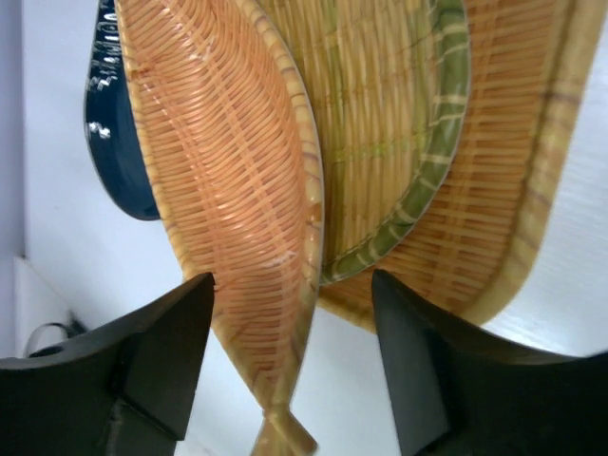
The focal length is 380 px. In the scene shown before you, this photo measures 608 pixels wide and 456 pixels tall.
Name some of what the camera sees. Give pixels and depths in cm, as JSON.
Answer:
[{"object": "leaf-shaped plate", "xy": [229, 190], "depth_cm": 20.9}]

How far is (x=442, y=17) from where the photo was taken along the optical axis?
13.6 centimetres

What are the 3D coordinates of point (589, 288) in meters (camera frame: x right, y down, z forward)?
(0.136, 0.028, 0.178)

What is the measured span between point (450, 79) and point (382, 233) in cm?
6.3

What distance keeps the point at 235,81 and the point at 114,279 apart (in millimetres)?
330

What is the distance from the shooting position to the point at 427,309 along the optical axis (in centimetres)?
10.2

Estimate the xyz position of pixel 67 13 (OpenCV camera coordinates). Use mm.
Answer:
(-267, -243, 416)

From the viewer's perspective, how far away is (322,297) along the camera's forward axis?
0.198 metres

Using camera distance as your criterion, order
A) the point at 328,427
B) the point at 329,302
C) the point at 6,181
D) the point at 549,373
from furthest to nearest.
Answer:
1. the point at 6,181
2. the point at 328,427
3. the point at 329,302
4. the point at 549,373

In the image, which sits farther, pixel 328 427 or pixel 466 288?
pixel 328 427

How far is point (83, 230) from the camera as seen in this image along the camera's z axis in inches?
18.37

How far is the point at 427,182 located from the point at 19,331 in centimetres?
78.0

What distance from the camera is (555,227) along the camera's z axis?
18.2 cm

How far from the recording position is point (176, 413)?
0.351 feet

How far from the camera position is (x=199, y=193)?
21.3 cm

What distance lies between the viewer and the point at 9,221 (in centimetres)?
58.1

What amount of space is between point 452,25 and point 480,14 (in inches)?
0.56

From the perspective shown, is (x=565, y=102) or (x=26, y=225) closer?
(x=565, y=102)
